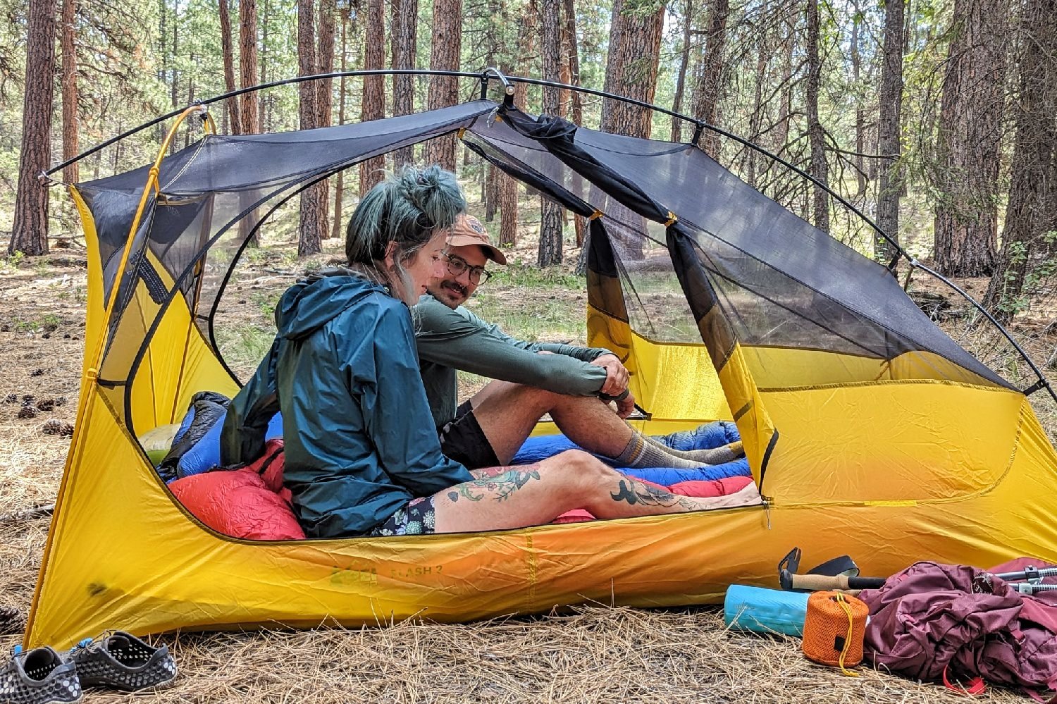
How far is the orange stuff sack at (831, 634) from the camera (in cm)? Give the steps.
Opposite edges: (836, 591), (836, 667)
True span ~ 21.3 cm
Apparent span = 667 - 591 = 76 px
Focal length ~ 860 px
Distance from the camera = focal length * true span / apparent span = 860 * 21.3 / 76 = 241.0 cm
